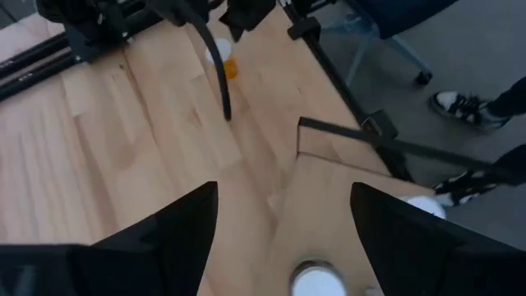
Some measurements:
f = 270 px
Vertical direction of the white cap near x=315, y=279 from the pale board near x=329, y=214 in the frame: down
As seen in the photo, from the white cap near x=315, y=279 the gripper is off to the left.
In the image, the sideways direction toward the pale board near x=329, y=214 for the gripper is right.
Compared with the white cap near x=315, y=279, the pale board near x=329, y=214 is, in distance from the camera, farther.
